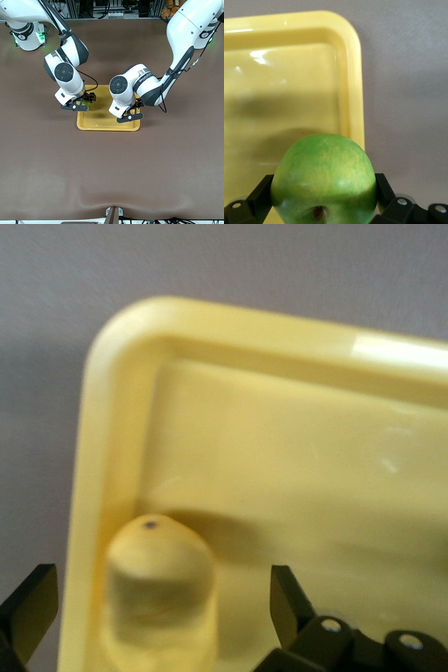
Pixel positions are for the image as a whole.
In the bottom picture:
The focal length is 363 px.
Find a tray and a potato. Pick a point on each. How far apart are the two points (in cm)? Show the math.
Tray: at (110, 410), depth ≈ 17.2 cm
Potato: at (161, 593), depth ≈ 16.0 cm
Gap in the image plane ≈ 8.6 cm
Depth gap = 17.2 − 16.0 = 1.2 cm
Distance = √(gap in the image plane² + depth gap²) = √(8.6² + 1.2²) = 8.7 cm
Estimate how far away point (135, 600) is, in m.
0.161
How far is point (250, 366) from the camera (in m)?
0.164
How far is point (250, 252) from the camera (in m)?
0.154
